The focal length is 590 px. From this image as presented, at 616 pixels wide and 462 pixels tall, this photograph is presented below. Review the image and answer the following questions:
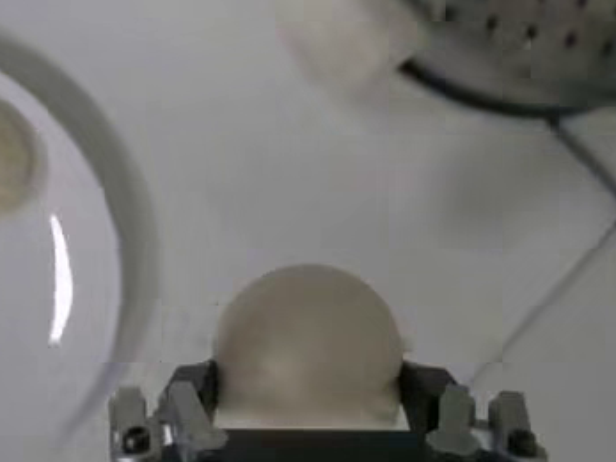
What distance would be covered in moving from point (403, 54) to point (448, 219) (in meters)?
0.25

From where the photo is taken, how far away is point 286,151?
0.45 m

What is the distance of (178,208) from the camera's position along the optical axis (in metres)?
0.43

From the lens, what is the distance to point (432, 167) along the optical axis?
0.48 m

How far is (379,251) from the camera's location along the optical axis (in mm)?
479

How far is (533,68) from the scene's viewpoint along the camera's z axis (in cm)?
33.0

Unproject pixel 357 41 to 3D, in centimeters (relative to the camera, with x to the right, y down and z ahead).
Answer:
(2.1, -8.2, 25.8)

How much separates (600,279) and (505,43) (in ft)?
0.96

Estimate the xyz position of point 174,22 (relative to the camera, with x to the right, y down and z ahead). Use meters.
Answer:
(-0.095, -0.148, 0.416)

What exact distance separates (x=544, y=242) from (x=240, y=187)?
27.0cm

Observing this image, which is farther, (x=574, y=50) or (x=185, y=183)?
(x=185, y=183)

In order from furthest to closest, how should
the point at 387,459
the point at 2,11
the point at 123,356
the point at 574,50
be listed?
1. the point at 123,356
2. the point at 2,11
3. the point at 574,50
4. the point at 387,459

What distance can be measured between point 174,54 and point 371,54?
20.7cm

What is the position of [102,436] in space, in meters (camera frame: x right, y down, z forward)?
(-0.158, 0.157, 0.440)

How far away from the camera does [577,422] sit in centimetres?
54.3

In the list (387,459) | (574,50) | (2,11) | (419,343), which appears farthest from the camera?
(419,343)

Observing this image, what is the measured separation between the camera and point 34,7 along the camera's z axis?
391 mm

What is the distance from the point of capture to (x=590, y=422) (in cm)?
54.6

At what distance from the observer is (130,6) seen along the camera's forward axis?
407mm

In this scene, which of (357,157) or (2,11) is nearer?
(2,11)

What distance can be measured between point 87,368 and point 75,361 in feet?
0.03

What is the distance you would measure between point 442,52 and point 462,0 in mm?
30
